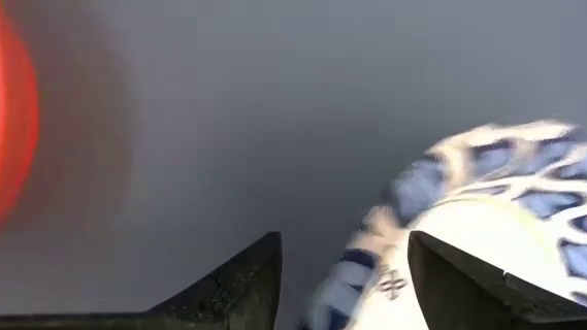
Q1. Does the end effector need a leftward or rightward shift to align with the red bowl @ (8, 75)?
A1. left

Q2. Determine, in the wrist camera frame, whether the TCP must shift up or down to point straight at the red bowl @ (8, 75).
A2. up

